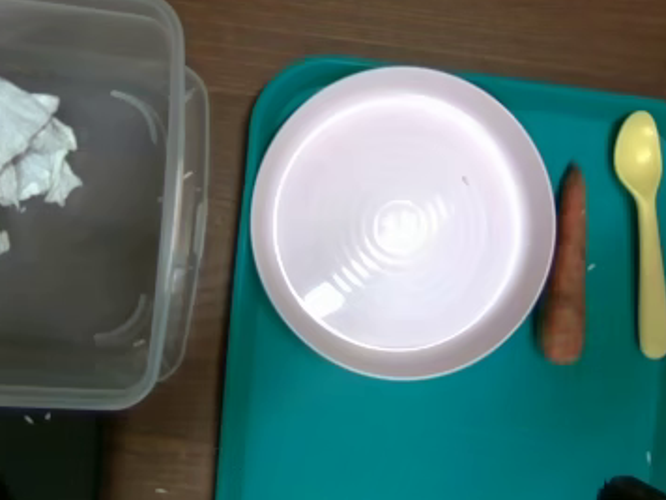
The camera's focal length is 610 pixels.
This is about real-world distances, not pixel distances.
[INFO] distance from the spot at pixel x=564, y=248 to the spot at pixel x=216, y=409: 0.24 meters
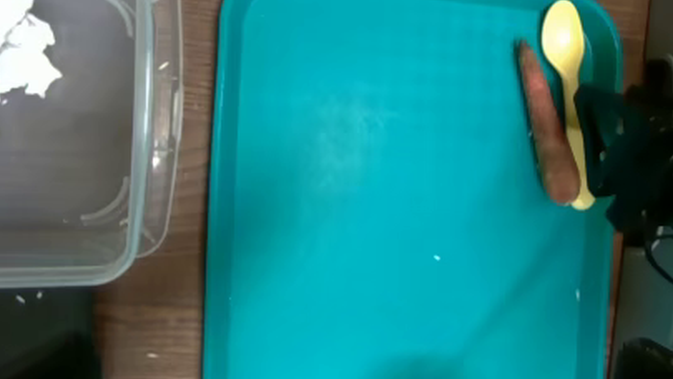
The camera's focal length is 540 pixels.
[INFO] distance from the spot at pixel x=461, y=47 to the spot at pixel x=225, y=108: 0.18 meters
